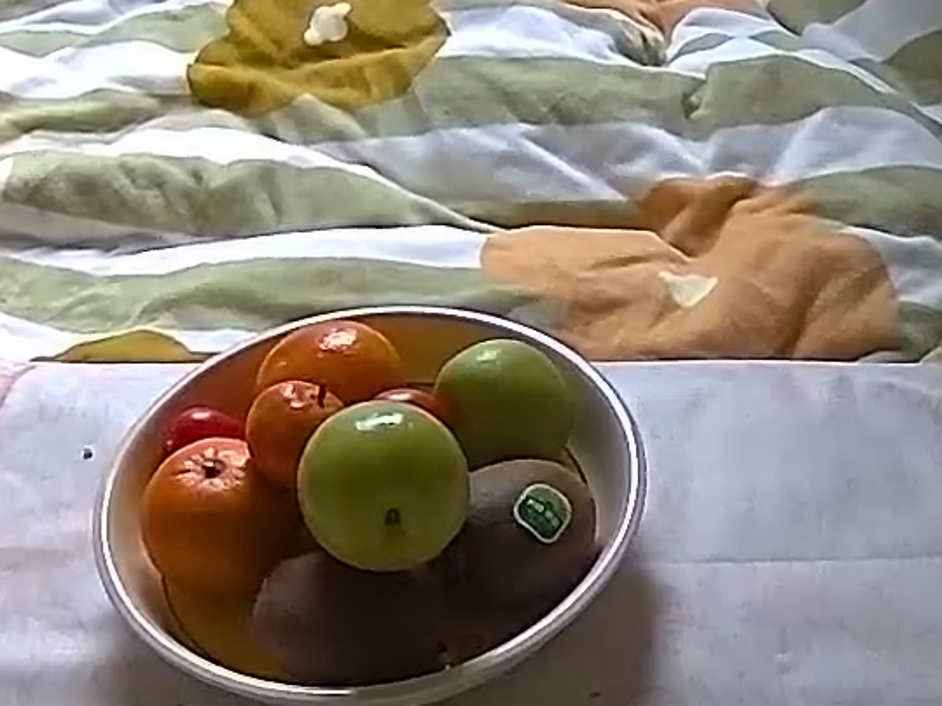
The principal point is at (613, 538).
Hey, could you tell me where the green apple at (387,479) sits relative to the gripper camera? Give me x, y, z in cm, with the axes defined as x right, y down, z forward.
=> (-8.0, 2.0, 39.1)
